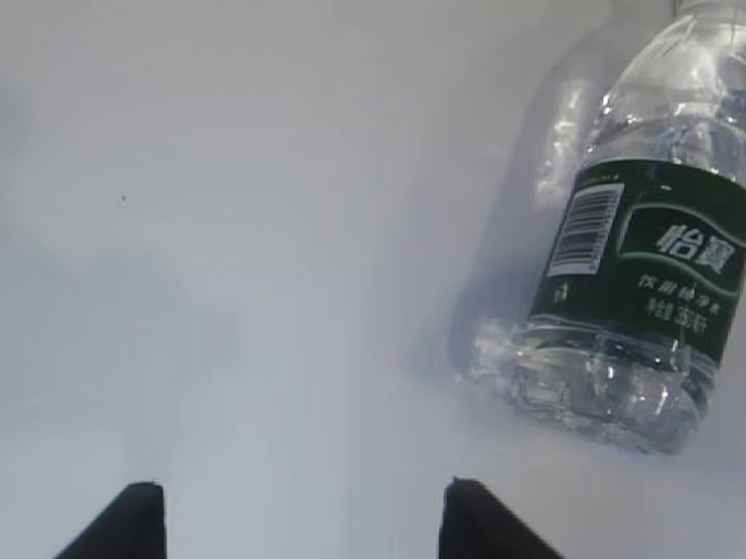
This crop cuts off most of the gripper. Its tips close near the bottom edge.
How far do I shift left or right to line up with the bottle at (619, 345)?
Should be 3.8 inches right.
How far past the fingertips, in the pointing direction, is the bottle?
It's 4.3 inches.
